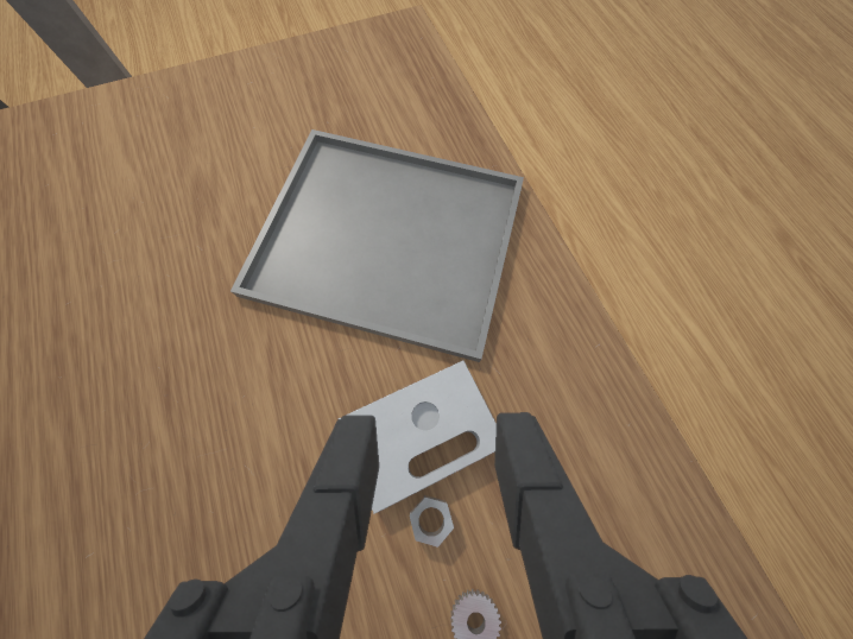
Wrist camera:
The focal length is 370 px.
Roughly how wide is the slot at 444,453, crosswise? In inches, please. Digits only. 0.7
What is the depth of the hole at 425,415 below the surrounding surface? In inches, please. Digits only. 0.3
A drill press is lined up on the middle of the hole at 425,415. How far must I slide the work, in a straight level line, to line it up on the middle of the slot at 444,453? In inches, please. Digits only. 1.4
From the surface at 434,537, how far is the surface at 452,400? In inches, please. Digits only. 4.3
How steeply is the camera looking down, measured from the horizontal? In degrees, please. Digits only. 70
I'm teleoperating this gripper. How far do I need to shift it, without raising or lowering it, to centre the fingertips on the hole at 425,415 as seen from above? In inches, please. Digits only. 1.1
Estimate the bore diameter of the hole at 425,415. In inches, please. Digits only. 1.0
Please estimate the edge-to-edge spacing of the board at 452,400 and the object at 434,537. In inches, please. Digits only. 0.3
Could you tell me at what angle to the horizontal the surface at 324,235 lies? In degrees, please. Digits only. 0
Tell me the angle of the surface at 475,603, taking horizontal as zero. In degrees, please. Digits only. 0
